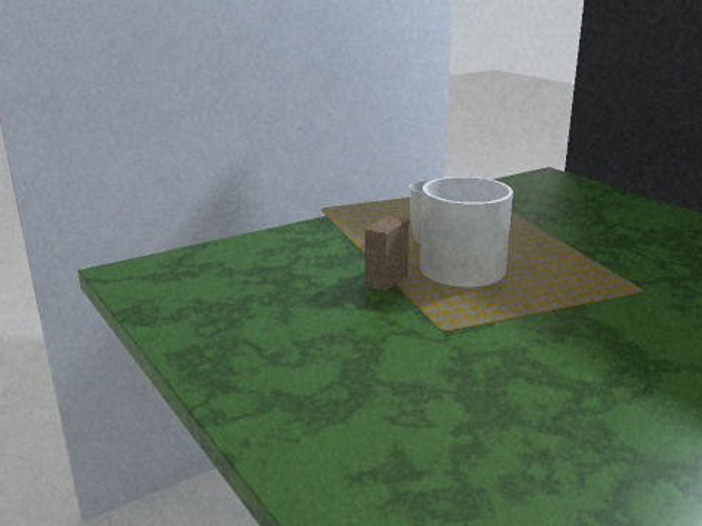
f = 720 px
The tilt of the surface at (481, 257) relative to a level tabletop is 90 deg.
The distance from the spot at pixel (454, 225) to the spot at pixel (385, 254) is 92 millimetres.
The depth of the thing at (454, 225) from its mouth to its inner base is 109 millimetres.
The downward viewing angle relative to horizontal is 24 deg.
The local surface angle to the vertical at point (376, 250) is 0 deg.
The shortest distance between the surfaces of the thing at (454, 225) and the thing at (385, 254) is 21 millimetres.
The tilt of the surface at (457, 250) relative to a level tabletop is 90 deg.
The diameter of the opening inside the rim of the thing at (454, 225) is 106 millimetres.
